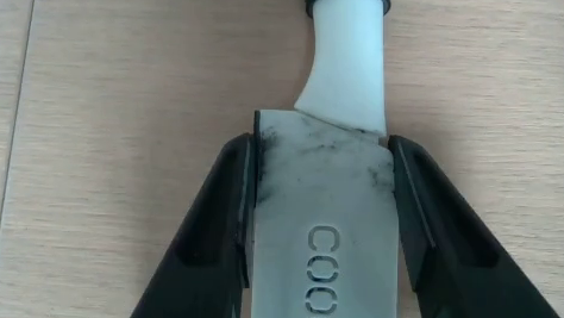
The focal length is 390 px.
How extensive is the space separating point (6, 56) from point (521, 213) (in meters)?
0.209

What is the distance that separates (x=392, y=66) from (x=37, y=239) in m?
0.147

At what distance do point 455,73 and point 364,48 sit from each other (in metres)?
0.043

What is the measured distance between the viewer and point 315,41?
140 millimetres

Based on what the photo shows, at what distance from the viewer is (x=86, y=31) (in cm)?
15.9

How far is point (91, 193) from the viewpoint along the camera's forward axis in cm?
14.4

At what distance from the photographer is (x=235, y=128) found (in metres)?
0.148

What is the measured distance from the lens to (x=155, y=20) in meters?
0.159

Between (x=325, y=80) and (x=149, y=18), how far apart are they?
80mm

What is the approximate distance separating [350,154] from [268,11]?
0.243 feet

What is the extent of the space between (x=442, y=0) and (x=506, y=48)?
1.27 inches

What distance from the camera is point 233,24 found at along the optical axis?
0.518 ft

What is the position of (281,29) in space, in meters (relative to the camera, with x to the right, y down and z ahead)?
(0.000, -0.052, 0.156)

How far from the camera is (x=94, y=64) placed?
15.5 centimetres

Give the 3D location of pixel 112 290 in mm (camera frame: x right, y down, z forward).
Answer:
(-59, 46, 137)

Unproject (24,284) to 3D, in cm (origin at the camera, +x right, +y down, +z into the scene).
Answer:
(-9.1, 4.4, 13.8)

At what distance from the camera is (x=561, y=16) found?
15.1 centimetres

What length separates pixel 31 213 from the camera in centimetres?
14.3
